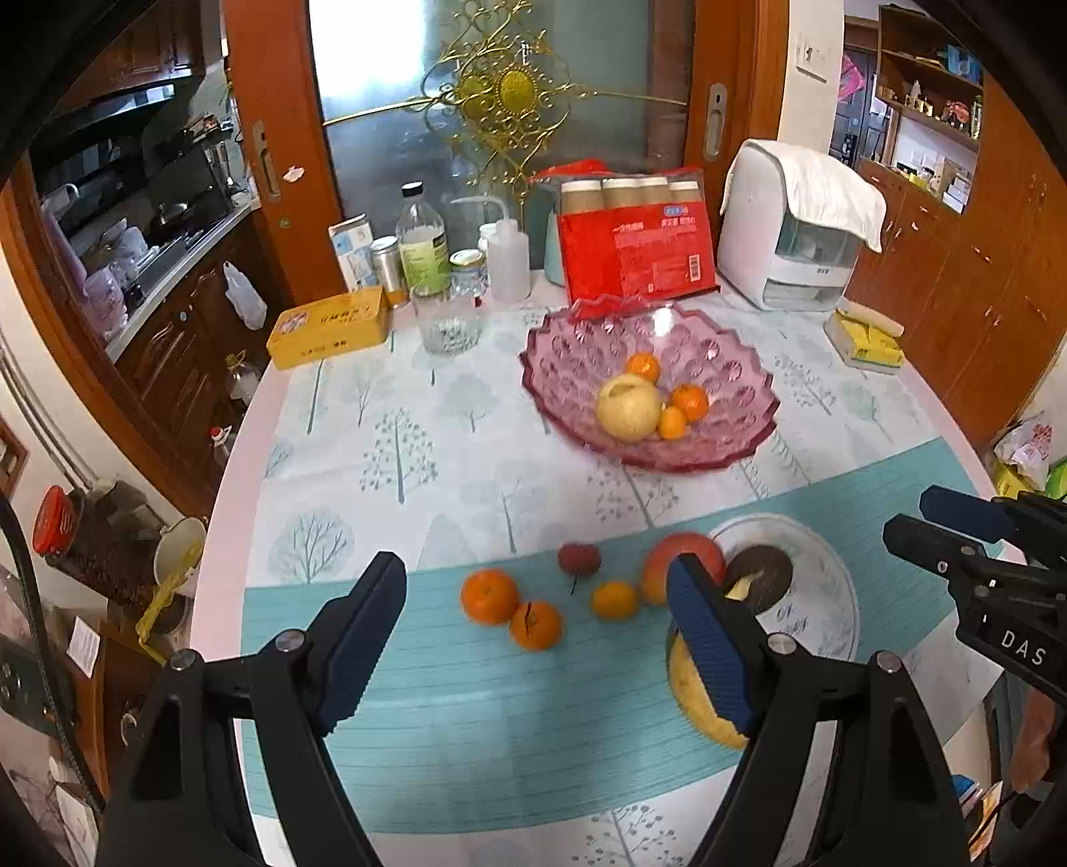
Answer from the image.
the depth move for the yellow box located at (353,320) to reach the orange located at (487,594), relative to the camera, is closer
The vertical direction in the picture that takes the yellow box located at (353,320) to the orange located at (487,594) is down.
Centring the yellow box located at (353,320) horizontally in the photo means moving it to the right.
